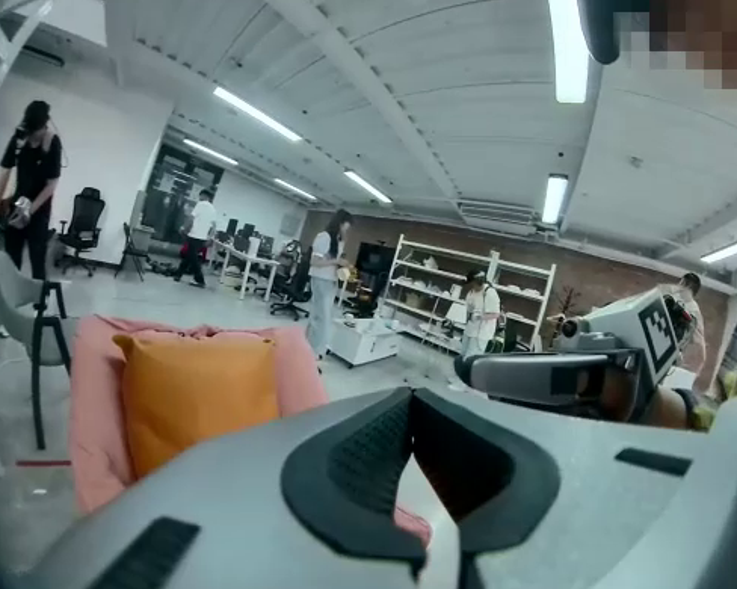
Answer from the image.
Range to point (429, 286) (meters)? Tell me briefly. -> About 4.29 m from the camera.
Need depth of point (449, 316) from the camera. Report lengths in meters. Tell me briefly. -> Roughly 2.28 m from the viewpoint.
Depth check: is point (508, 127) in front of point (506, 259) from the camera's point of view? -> yes
